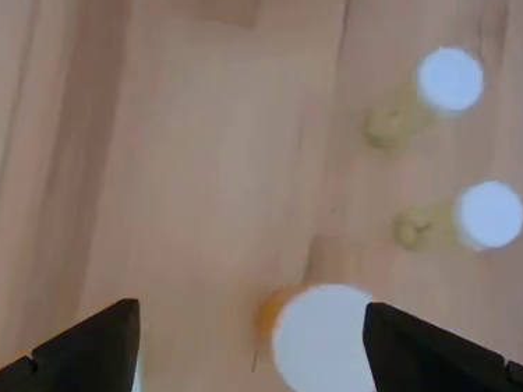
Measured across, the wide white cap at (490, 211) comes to 2.8 cm.
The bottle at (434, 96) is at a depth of 18.1 cm.
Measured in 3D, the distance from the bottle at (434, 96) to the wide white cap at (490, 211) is 5.1 cm.
